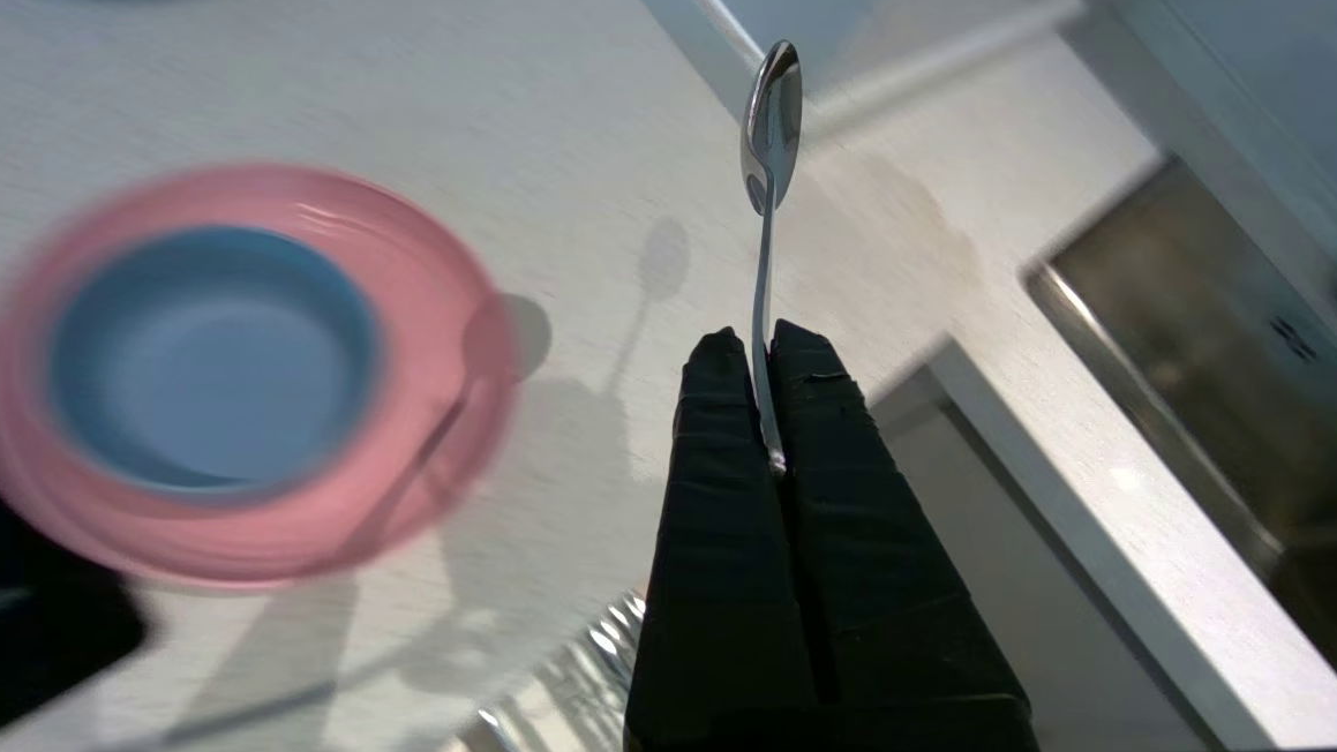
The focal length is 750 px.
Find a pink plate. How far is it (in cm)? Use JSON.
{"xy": [257, 542], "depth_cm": 31.0}
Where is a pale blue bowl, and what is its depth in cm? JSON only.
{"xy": [212, 353], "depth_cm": 32.8}
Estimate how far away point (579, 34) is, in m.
0.492
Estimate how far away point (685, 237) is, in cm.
45.9
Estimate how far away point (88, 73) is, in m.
0.359
